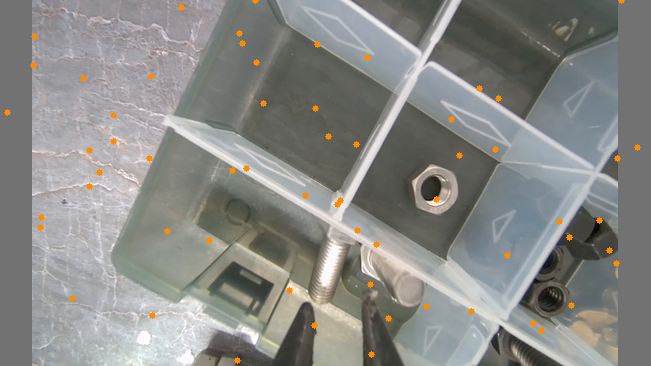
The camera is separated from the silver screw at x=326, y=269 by 5.2 inches.
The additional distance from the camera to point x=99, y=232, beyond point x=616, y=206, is 2.5 inches.
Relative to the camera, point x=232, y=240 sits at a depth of 6.1 inches.
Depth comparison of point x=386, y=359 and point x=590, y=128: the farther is point x=590, y=128.
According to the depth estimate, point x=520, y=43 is 5.1 inches from the camera.
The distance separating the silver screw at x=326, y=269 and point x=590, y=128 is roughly 5.1 inches.
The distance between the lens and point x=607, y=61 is 3.9 inches.
